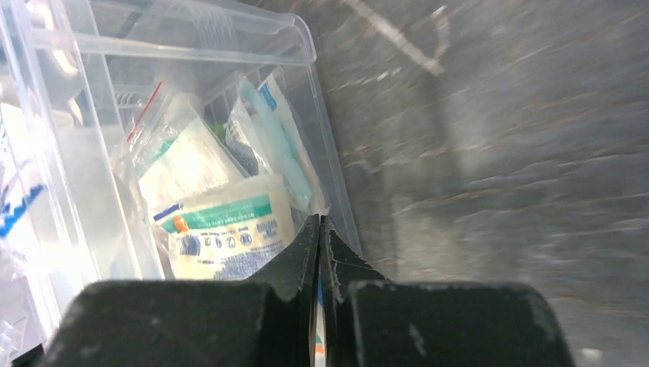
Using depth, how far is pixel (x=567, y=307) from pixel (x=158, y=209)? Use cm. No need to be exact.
19 cm
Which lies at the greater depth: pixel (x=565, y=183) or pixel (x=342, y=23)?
pixel (x=342, y=23)
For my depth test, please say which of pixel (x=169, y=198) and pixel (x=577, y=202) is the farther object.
pixel (x=169, y=198)
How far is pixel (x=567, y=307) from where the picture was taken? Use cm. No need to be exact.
12 cm
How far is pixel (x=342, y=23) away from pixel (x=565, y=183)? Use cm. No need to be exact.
12 cm
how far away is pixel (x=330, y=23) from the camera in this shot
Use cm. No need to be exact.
17 cm
